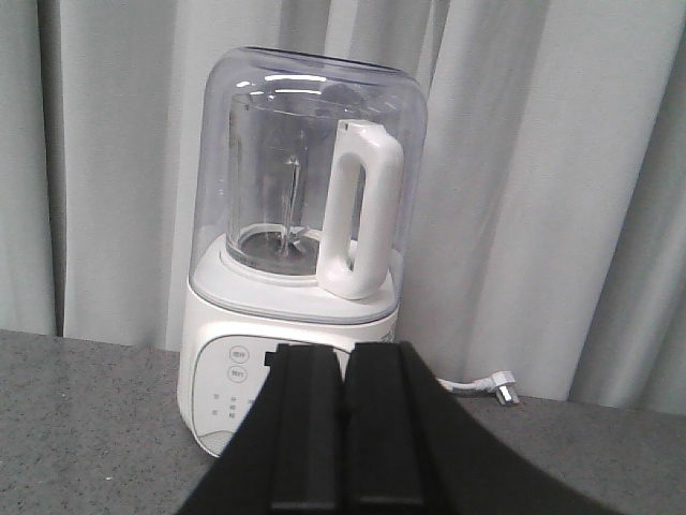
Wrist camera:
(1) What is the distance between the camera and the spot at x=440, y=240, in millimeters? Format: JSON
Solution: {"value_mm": 618}
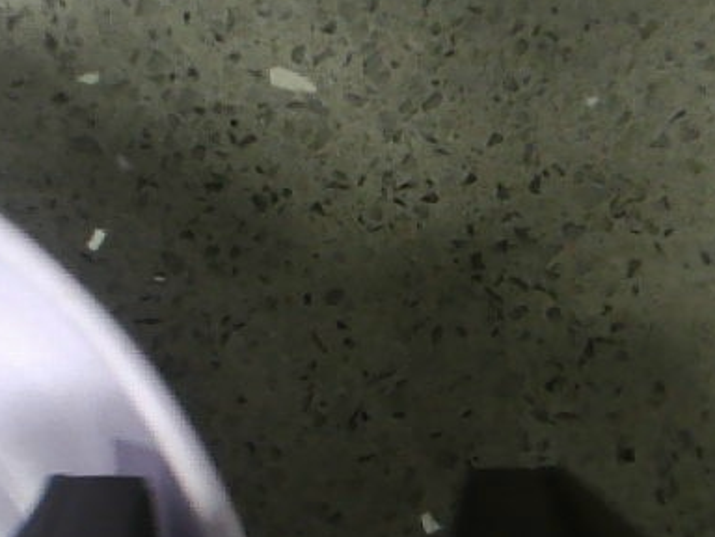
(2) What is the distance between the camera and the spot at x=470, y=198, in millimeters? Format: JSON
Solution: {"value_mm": 137}
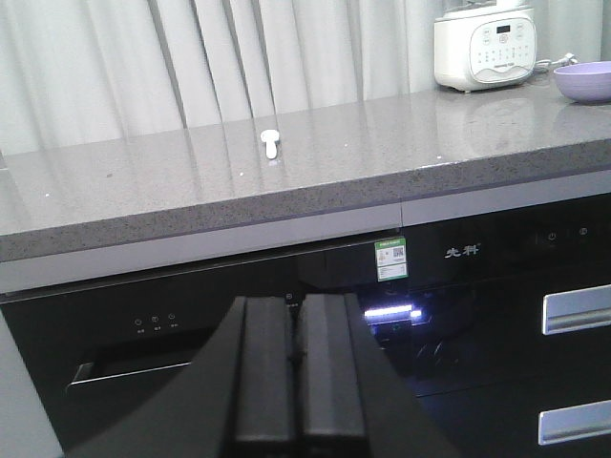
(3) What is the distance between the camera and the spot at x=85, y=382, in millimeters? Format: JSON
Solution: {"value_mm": 723}
